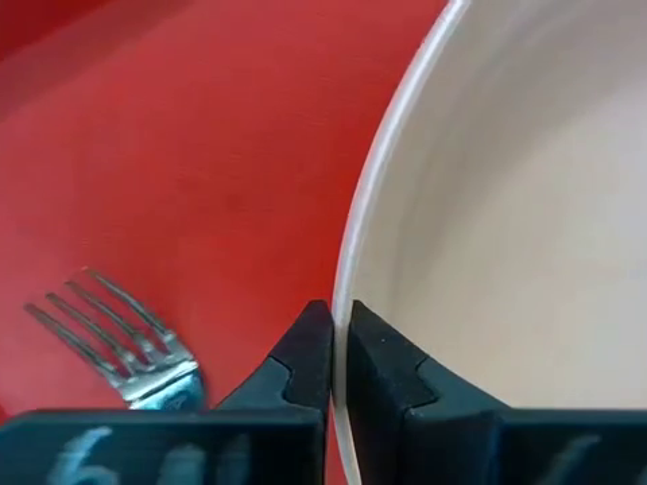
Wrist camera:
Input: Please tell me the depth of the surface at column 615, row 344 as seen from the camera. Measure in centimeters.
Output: Roughly 14 centimeters from the viewpoint.
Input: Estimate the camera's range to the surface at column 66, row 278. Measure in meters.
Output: Somewhere near 0.13 meters.
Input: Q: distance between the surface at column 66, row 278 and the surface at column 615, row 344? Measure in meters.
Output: 0.17 meters or so.
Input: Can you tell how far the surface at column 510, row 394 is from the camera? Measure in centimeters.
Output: About 13 centimeters from the camera.
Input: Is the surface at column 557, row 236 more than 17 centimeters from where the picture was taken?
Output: nope
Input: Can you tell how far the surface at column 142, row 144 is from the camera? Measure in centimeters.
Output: About 13 centimeters from the camera.
